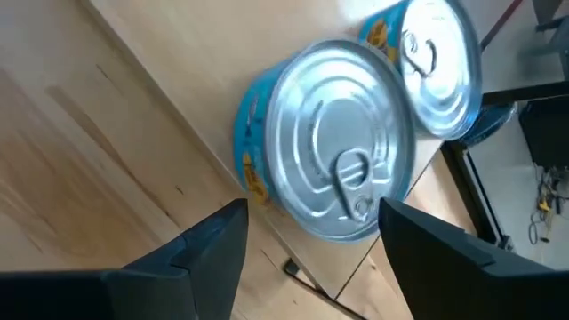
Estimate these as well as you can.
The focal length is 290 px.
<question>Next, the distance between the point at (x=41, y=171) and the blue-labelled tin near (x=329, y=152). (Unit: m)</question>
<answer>The distance is about 0.127 m.</answer>
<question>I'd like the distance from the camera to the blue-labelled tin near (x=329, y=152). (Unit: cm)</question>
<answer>Estimated at 12.1 cm.</answer>
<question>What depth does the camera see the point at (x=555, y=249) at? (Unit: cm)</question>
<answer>Depth: 306.6 cm.</answer>
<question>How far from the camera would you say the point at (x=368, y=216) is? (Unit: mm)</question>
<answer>The point at (x=368, y=216) sits about 133 mm away.</answer>
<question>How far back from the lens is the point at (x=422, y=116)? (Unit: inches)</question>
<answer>About 6.1 in.</answer>
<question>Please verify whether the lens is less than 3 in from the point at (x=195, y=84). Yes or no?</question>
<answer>no</answer>
